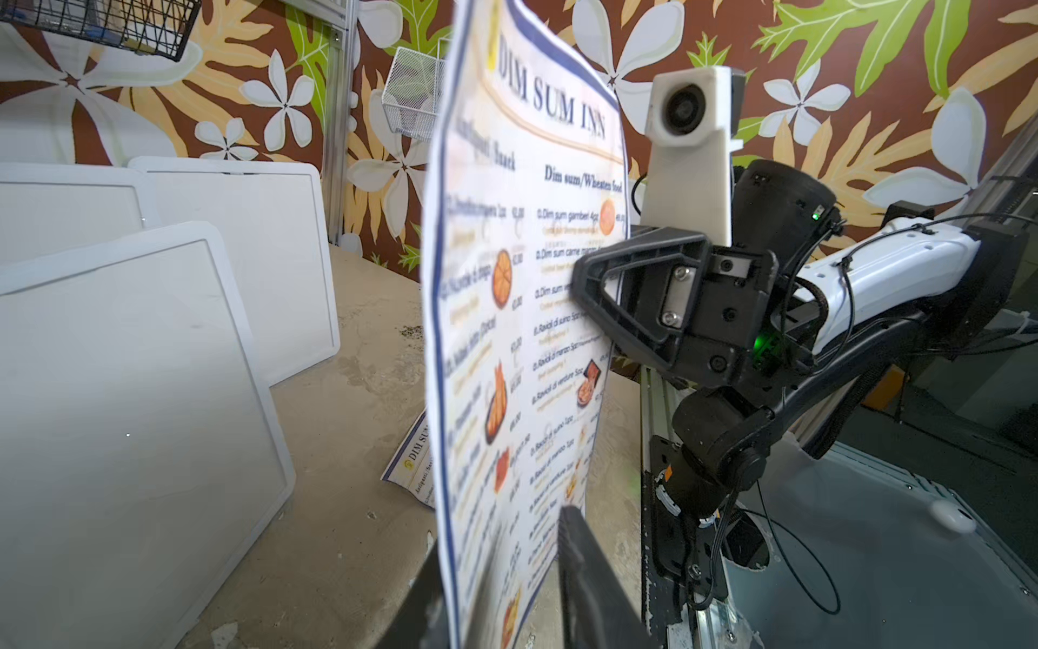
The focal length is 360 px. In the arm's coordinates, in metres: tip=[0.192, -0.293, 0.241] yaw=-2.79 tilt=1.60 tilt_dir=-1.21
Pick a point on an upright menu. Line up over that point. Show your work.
Upright menu: at (523, 315)
Spot straight below the gripper: (505, 556)
Gap right in the image ≈ -0.011 m, ignoring height (the point only appears right of the landing spot because of the viewpoint)
Gap up in the image ≈ 0.028 m
Image right, in the arm's axes = (cos(yaw), sin(yaw)) = (cos(-2.79), sin(-2.79)) = (-0.939, -0.344)
Image up, in the arm's axes = (-sin(yaw), cos(yaw)) = (0.344, -0.939)
Move = gap right × image right + gap up × image up = -0.011 × (-0.939, -0.344) + 0.028 × (0.344, -0.939) = (0.020, -0.023) m
Goal = tip + move = (0.192, -0.293) + (0.020, -0.023) = (0.212, -0.316) m
Distance to move = √(0.020² + (-0.023)²) = 0.030 m
Lined up before moving (within 0.02 m)? 0.030 ≥ 0.02, so no
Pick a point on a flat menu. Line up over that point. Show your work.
Flat menu: at (412, 461)
Spot straight below the gripper: (505, 556)
Gap right in the image ≈ -0.050 m
Gap up in the image ≈ 0.222 m
Image right, in the arm's axes = (cos(yaw), sin(yaw)) = (cos(-2.79), sin(-2.79)) = (-0.939, -0.344)
Image up, in the arm's axes = (-sin(yaw), cos(yaw)) = (0.344, -0.939)
Move = gap right × image right + gap up × image up = -0.050 × (-0.939, -0.344) + 0.222 × (0.344, -0.939) = (0.123, -0.191) m
Goal = tip + move = (0.192, -0.293) + (0.123, -0.191) = (0.315, -0.484) m
Distance to move = √(0.123² + (-0.191)²) = 0.227 m
Lined up before moving (within 0.02 m)? 0.227 ≥ 0.02, so no
